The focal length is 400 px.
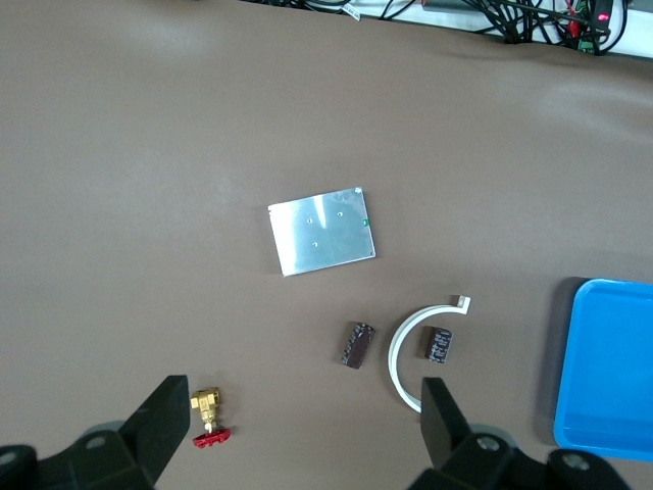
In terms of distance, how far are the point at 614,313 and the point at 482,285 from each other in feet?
0.705

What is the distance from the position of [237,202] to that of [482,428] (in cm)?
47.5

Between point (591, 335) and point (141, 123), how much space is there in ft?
2.435

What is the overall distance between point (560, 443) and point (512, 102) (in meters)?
0.512

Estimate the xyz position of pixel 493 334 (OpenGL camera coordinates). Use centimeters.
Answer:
(24.9, -12.9, -59.9)

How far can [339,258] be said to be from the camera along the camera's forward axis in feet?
1.786

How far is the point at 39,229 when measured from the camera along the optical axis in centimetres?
55.9

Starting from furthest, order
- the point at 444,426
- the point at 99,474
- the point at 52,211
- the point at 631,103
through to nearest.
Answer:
the point at 631,103 > the point at 52,211 > the point at 444,426 > the point at 99,474

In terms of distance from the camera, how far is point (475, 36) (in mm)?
581

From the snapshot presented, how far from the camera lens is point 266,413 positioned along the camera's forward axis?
587 mm

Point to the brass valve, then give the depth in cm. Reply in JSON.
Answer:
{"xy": [209, 413], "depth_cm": 56.2}

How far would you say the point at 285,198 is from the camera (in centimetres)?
57.5

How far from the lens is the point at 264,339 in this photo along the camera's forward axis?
0.582 metres

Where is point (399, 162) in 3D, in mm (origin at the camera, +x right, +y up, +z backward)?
(103, 127, -582)

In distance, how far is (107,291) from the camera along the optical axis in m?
0.568

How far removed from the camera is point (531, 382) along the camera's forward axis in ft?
1.984

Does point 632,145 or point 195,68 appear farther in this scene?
point 632,145

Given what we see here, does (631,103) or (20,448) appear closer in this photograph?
(20,448)
